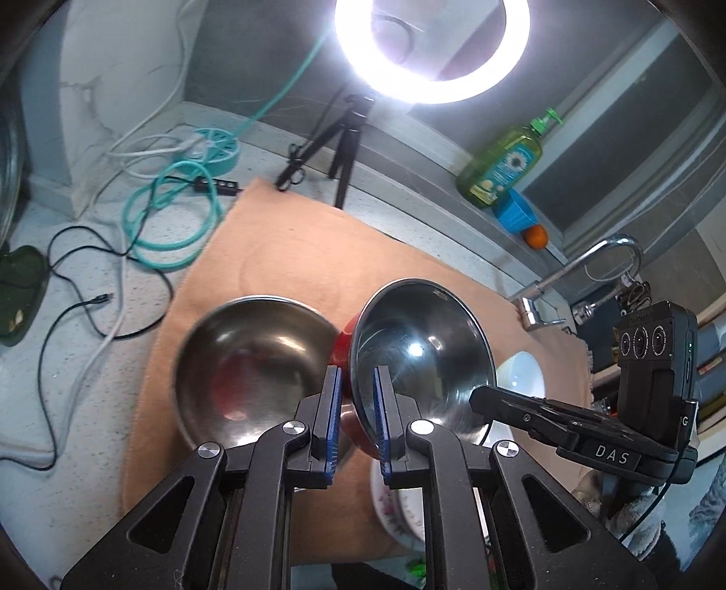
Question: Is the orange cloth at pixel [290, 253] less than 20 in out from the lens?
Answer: Yes

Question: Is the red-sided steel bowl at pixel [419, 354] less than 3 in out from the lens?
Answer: No

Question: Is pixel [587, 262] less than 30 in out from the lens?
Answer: Yes

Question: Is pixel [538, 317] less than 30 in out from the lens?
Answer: Yes

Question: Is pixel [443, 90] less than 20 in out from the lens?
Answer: Yes

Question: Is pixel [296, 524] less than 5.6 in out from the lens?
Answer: No

